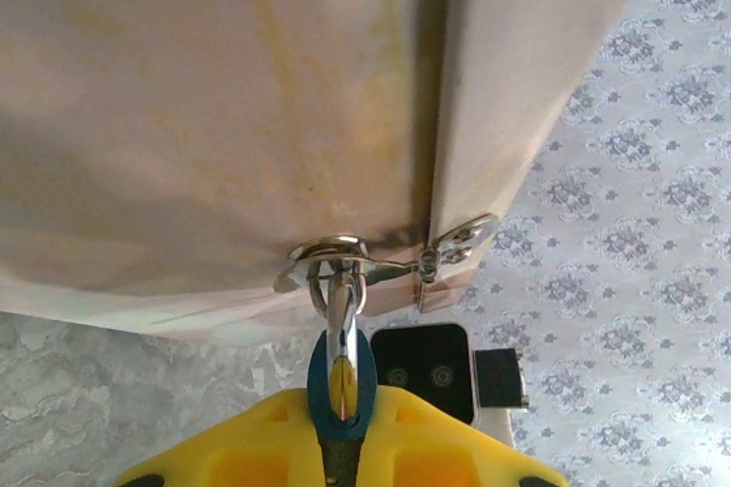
> Give the lateral move that would center the gripper on the pink pouch @ [170, 112]. Roughly is fine. Answer in a sentence.
The off-center distance of the pink pouch @ [170, 112] from the gripper centerline is 2 cm left.
> Guess how far the padlock @ [324, 389] is from the lens. Roughly is fine. Answer in a sentence.
The padlock @ [324, 389] has a depth from the camera of 8 cm.
